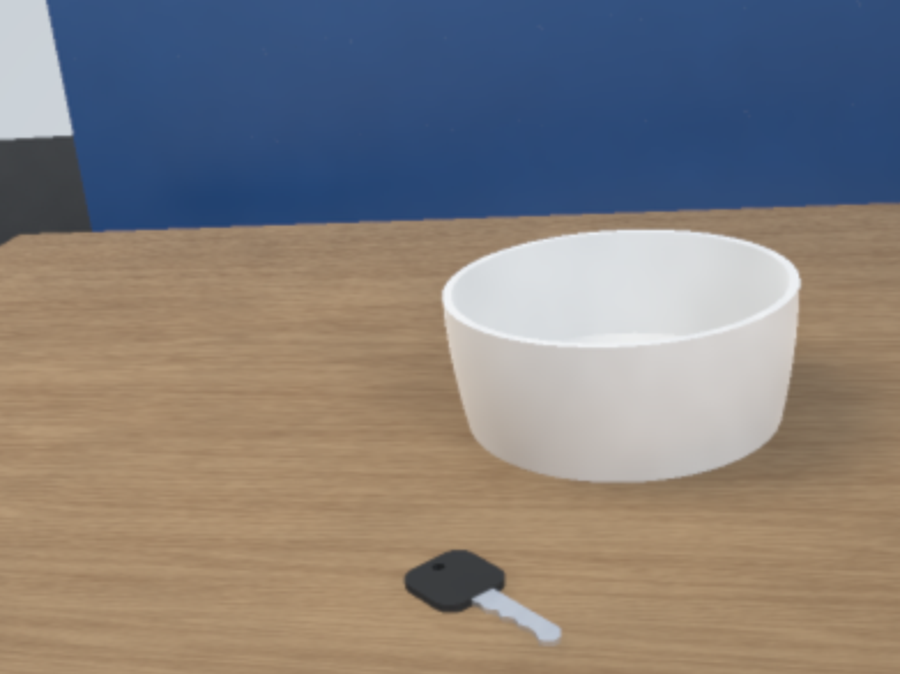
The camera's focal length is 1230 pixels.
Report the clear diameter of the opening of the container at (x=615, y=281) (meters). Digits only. 0.120
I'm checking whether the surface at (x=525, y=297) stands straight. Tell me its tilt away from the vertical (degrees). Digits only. 5
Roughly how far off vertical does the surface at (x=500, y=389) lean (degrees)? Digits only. 5
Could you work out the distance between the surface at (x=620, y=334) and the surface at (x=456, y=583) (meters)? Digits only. 0.184
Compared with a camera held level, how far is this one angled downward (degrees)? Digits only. 21
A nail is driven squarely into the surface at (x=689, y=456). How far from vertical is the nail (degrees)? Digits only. 80
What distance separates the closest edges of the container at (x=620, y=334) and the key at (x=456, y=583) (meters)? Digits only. 0.056
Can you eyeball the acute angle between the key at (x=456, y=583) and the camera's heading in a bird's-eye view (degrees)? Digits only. 37
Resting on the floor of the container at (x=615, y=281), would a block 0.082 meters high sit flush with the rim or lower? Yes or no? No.
